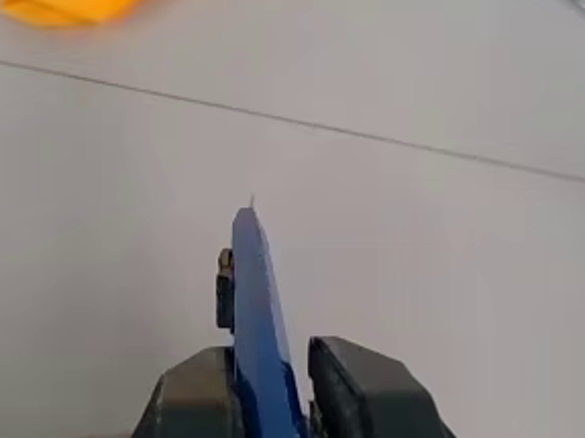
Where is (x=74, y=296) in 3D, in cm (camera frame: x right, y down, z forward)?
(-9.7, 3.4, 35.3)

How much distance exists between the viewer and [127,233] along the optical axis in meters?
0.375

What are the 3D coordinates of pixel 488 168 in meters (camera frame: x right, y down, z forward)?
(0.085, -0.022, 0.363)

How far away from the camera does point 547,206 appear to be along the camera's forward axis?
34.2cm

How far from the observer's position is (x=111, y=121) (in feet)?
1.431

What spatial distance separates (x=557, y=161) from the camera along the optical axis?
1.175ft

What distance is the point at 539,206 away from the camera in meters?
0.343

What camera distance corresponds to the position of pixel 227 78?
444mm

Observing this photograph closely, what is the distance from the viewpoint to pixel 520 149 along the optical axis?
14.45 inches

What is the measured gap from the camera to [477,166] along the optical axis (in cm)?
36.5

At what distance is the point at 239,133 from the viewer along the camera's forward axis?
0.411 meters

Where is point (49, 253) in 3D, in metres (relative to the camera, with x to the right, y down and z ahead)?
(-0.114, 0.016, 0.374)
